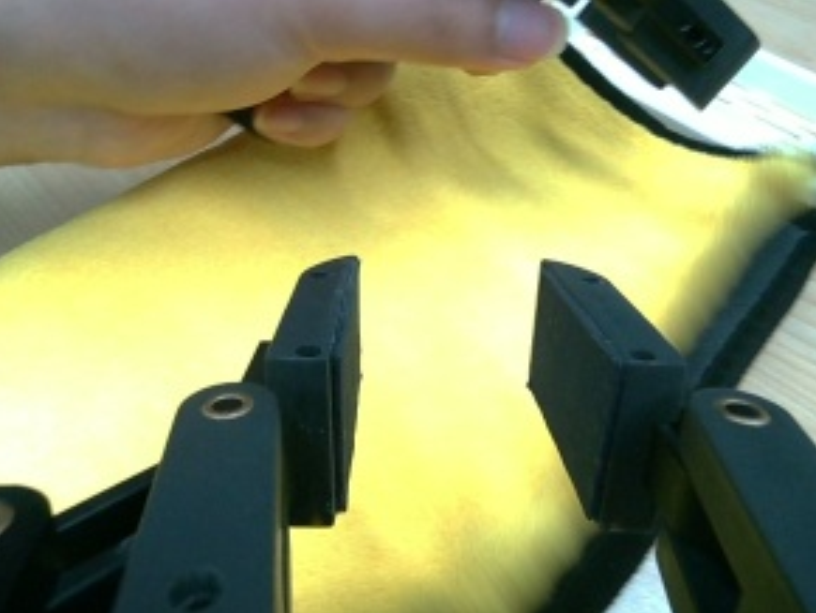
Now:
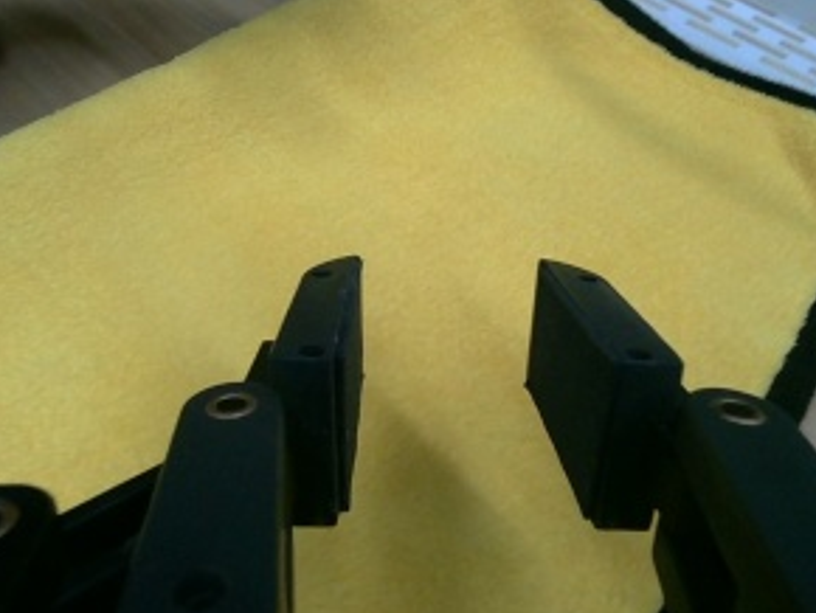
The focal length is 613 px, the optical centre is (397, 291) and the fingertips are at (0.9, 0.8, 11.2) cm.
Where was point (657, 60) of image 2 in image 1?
[639, 137]
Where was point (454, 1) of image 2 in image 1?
[464, 85]
